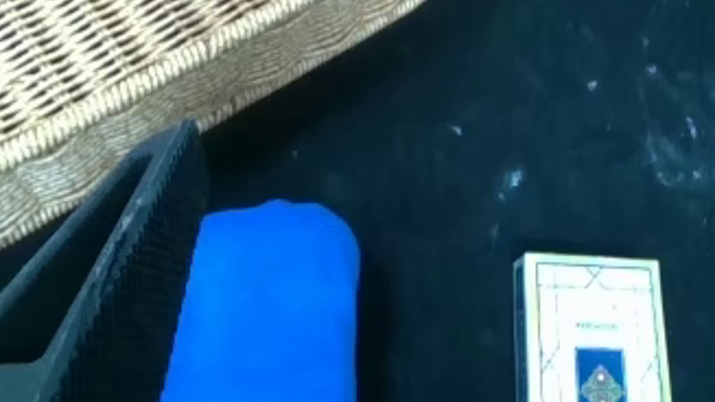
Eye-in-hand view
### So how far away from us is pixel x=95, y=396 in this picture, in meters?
About 0.083 meters

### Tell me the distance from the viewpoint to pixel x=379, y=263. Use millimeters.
About 304 millimeters

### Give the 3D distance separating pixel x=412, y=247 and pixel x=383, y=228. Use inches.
About 0.6 inches

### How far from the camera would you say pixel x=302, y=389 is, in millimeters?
About 240 millimeters

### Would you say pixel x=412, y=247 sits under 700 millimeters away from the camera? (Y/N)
Y

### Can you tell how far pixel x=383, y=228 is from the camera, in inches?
About 12.2 inches

